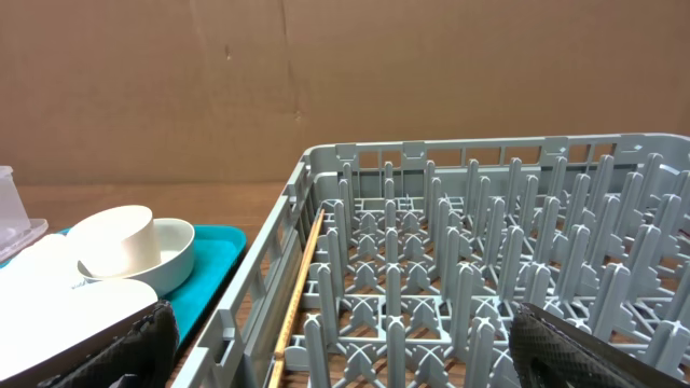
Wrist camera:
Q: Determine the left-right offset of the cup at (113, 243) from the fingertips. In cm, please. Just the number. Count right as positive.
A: -22
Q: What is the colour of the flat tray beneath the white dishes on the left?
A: The tray is turquoise blue.
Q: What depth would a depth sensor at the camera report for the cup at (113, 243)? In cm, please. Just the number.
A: 33
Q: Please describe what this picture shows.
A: The picture shows a grey plastic dish rack with rows of upright prongs on a wooden surface, a slender wooden stick lying inside it, white dishes on a tray to the left, and dark gripper fingers at the lower edge.
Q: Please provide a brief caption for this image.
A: Dish rack beside white tableware
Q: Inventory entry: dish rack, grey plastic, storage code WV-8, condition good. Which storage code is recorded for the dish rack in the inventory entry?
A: Storage code WV-8
